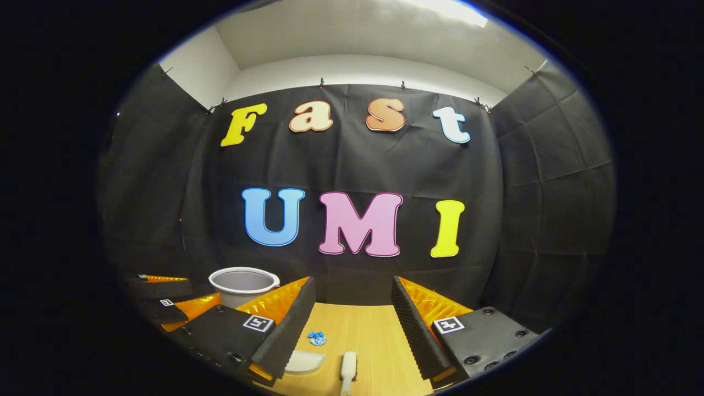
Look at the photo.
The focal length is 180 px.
* **camera depth of the spot at (355, 257) (centimetres):** 71.1
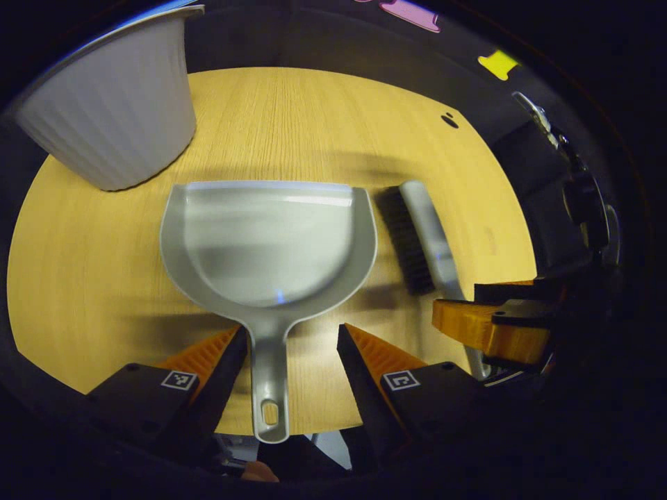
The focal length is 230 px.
* **camera depth of the grey dustpan at (267, 243) (centimetres):** 16.3
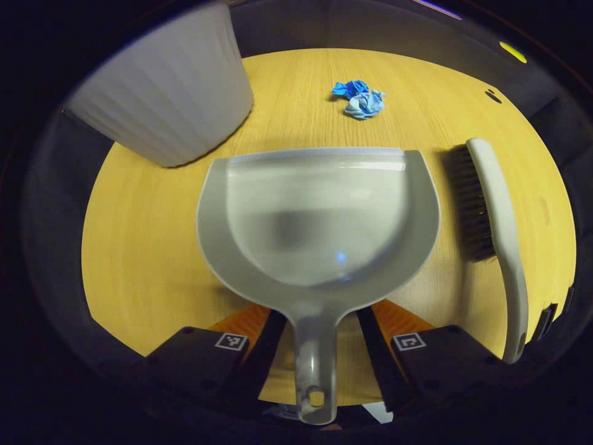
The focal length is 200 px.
* **camera depth of the tabletop at (159, 259) (centimetres):** 21.1
